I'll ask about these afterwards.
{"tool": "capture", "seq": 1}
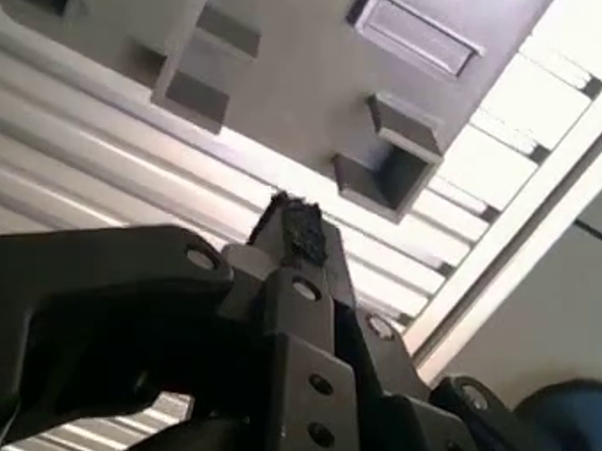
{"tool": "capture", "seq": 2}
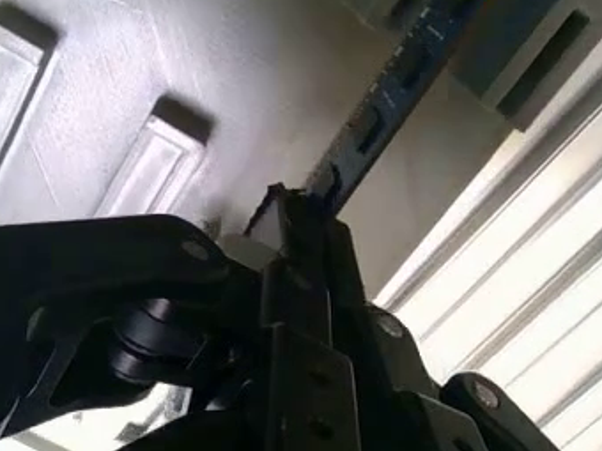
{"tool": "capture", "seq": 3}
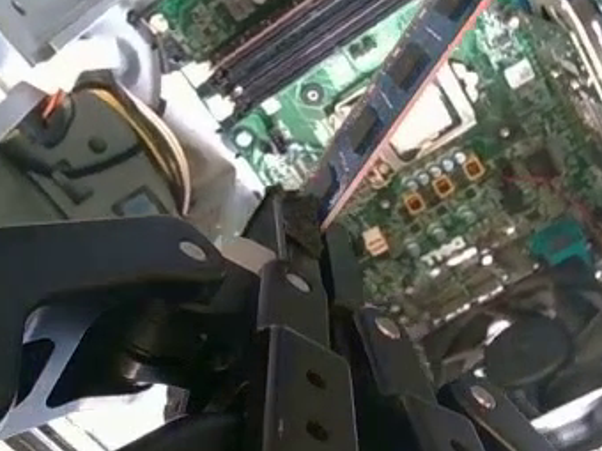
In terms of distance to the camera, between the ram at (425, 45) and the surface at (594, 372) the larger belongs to the surface at (594, 372).
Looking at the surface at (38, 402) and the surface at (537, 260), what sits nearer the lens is the surface at (38, 402).
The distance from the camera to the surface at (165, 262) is 10.2 centimetres.
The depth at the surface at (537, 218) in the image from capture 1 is 38.0 centimetres.
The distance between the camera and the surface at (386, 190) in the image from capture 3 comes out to 39.6 centimetres.
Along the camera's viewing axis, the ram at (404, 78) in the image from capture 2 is 14.5 centimetres out.
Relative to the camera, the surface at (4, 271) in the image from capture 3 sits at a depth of 8.3 centimetres.
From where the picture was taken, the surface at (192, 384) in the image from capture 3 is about 10.8 centimetres away.
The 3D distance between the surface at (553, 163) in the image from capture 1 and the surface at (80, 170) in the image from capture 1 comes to 24.1 centimetres.
